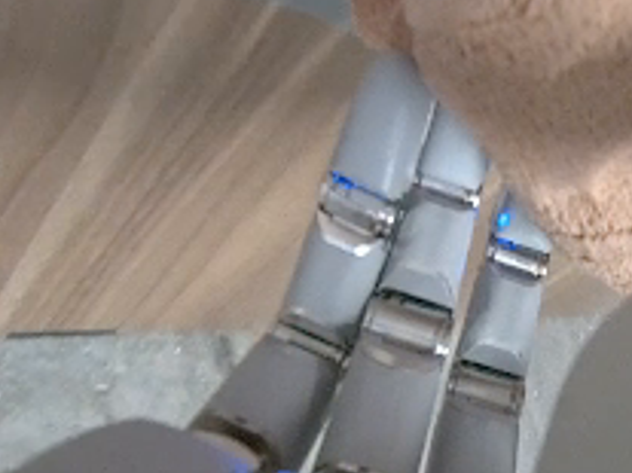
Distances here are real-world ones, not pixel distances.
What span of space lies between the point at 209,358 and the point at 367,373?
29.5 cm

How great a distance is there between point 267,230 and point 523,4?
22.8 cm

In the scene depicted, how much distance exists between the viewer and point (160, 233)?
30.3 cm

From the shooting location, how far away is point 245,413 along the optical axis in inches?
4.19

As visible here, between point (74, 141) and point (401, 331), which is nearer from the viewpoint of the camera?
point (401, 331)

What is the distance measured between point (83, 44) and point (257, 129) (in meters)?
0.062

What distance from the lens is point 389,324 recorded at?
4.76 inches

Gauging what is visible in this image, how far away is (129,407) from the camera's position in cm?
36.6

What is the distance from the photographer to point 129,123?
0.791 ft

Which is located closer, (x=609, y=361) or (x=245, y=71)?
(x=609, y=361)

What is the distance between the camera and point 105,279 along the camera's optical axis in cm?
32.6

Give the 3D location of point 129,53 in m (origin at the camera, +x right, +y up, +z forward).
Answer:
(-0.046, 0.043, 0.215)

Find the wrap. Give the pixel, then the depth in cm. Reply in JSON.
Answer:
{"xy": [544, 19], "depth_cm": 9.9}

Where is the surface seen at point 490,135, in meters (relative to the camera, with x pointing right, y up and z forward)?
(0.030, 0.016, 0.116)

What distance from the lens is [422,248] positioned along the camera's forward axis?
12.7 cm

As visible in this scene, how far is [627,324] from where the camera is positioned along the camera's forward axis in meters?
0.060

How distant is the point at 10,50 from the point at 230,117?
62mm
